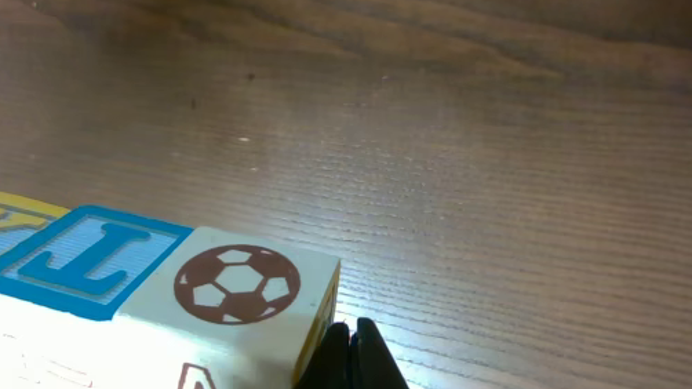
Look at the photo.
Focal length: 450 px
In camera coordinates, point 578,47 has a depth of 21.7 cm.
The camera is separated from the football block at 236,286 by 9.0 cm.
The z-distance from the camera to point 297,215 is 24.7 cm.
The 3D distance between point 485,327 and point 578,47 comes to 14.6 cm.
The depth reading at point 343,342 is 8.5 cm.
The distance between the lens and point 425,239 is 23.5 cm.
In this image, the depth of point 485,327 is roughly 23.2 cm.
